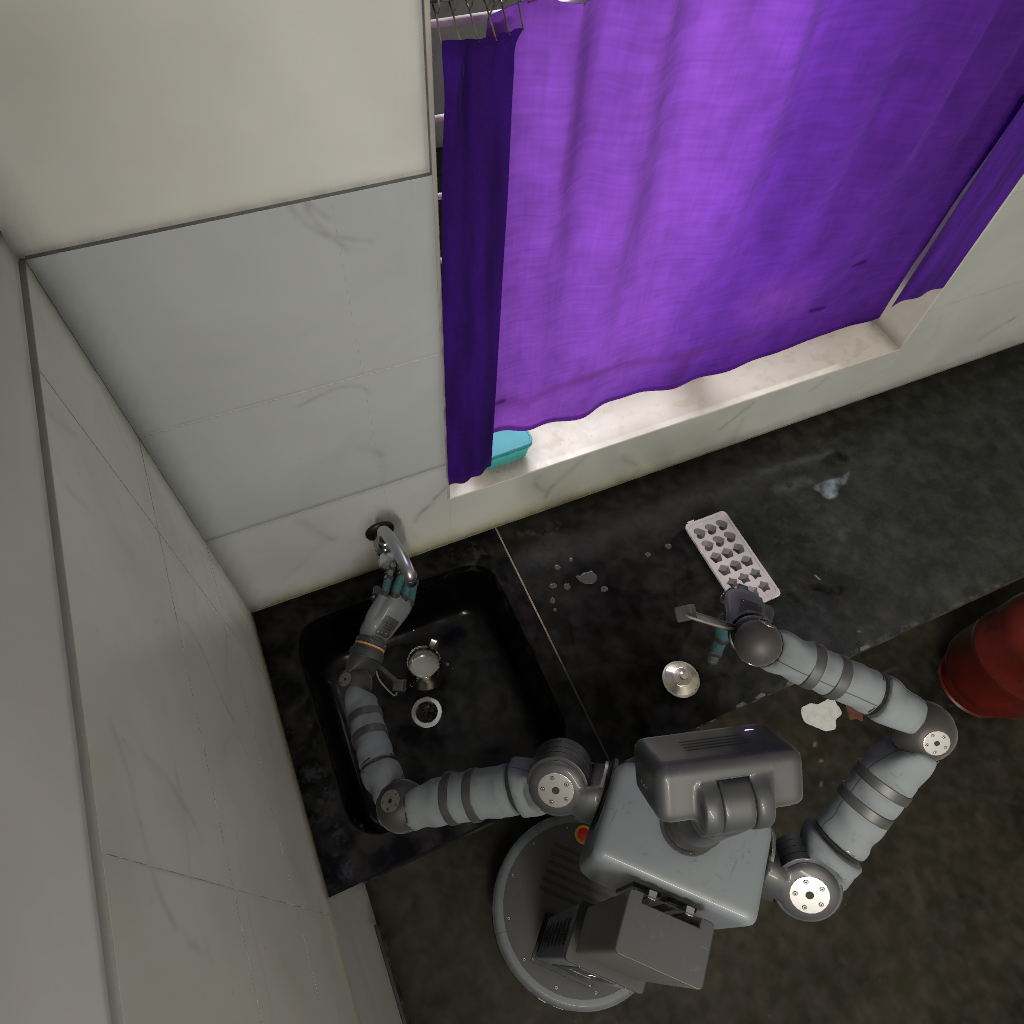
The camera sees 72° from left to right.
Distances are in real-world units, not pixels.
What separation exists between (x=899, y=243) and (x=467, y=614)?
4.197 ft

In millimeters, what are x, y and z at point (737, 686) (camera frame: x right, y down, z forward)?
(483, 374, 1518)

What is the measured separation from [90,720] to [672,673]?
3.924 ft

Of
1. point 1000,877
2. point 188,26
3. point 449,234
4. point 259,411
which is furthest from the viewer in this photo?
point 1000,877

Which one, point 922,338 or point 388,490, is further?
point 922,338

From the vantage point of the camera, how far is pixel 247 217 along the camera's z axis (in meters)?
0.825

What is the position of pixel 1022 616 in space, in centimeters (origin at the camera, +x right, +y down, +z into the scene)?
(147.7, 30.2, 204.9)

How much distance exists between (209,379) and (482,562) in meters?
0.801

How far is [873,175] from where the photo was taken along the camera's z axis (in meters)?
1.281

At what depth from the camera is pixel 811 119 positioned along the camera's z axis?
1138mm

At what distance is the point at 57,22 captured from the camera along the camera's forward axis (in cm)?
62.0

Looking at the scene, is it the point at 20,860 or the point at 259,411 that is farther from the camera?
the point at 259,411

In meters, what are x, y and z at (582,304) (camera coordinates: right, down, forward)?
(0.125, -0.367, 1.253)

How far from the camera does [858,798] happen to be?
3.177 feet

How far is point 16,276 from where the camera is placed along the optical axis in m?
0.737

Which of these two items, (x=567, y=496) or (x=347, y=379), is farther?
(x=567, y=496)

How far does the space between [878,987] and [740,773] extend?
5.518 ft

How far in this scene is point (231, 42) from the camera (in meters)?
0.685

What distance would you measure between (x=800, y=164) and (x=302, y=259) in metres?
0.860

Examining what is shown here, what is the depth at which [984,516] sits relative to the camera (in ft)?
5.861

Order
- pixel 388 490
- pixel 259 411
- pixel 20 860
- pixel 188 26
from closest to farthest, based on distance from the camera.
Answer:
pixel 20 860 < pixel 188 26 < pixel 259 411 < pixel 388 490

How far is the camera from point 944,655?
246.1cm

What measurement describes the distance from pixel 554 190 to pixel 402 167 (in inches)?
9.87
